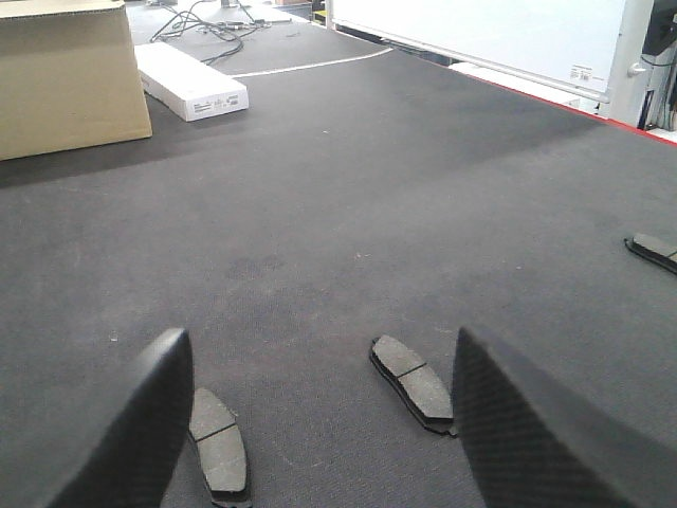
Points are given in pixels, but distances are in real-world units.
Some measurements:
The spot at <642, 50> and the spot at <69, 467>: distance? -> About 44.1 in, straight-line.
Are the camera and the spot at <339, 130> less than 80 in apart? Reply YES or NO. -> YES
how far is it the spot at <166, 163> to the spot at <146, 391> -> About 32.6 in.
